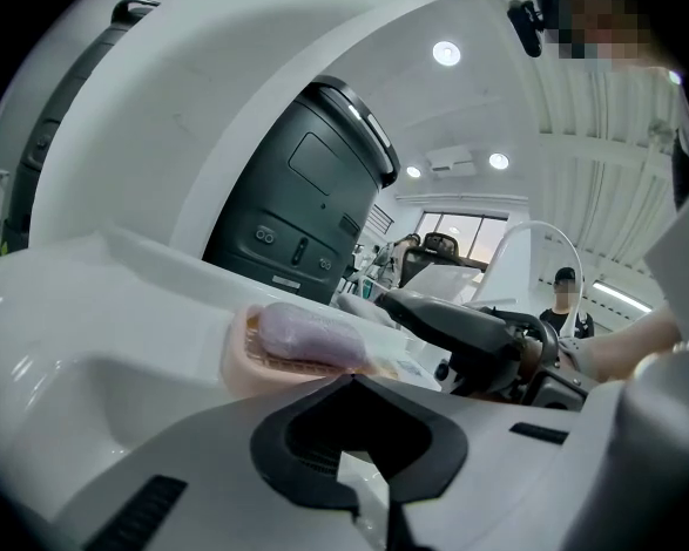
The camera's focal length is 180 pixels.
**The spot at pixel (372, 161) closer than 0.8m to the lens?**
yes

**Report the depth value at the spot at pixel (499, 260). No need to be exact.**
0.25m

**Estimate how far from the lens the spot at pixel (276, 415) is. No need to be exact.**
0.06m

